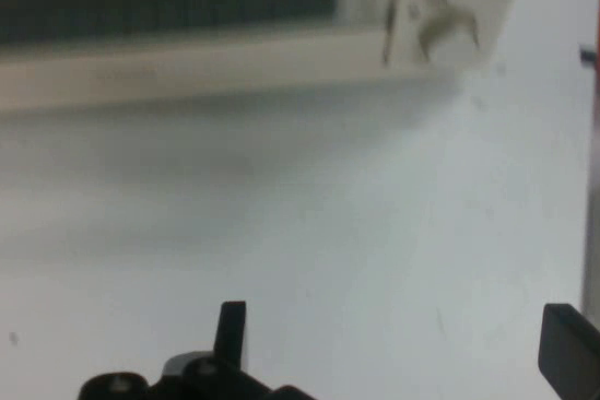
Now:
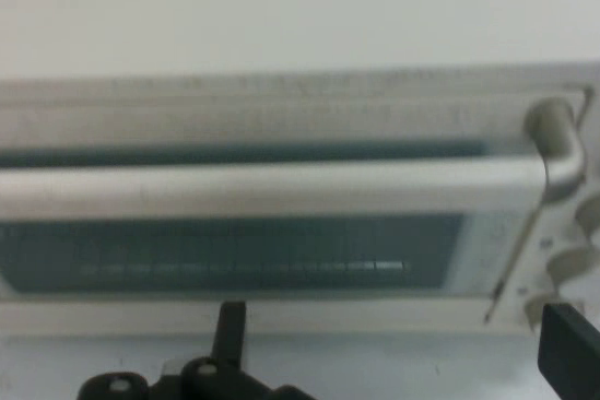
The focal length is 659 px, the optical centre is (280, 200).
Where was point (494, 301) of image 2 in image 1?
[388, 34]
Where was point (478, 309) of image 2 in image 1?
[374, 47]
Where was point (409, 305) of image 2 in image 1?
[306, 48]
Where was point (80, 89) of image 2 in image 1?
out of view
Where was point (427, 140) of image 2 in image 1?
out of view
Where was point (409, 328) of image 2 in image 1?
[310, 79]
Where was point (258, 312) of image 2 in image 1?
[154, 72]
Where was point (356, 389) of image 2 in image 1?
[261, 143]
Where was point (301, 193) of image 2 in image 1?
out of view
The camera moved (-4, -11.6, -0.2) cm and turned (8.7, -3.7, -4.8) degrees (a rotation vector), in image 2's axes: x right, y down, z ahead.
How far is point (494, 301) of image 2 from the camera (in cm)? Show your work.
Same point in image 1: (388, 34)
Lens distortion: small
With the camera's turn undone = (388, 34) rotated by (-8.7, 3.7, 4.8) degrees = (438, 147)
Shift in y = 147 - 301 = -154 px
Pixels from centre = 147 - 200 = -53 px
Depth = (focal length * move down - pixels from centre * move ahead) / shift = (659 * (-11.6) - (-53) * (-0.2)) / (-154) = (-7644.4 - 10.6) / (-154) = -7655 / (-154) = 49.7 cm
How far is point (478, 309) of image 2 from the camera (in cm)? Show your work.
Same point in image 1: (374, 47)
Lens distortion: small
With the camera's turn undone = (374, 47) rotated by (-8.7, 3.7, 4.8) degrees = (424, 158)
Shift in y = 158 - 309 = -151 px
Pixels from centre = 158 - 200 = -42 px
Depth = (focal length * move down - pixels from centre * move ahead) / shift = (659 * (-11.6) - (-42) * (-0.2)) / (-151) = (-7644.4 - 8.4) / (-151) = -7652.8 / (-151) = 50.7 cm
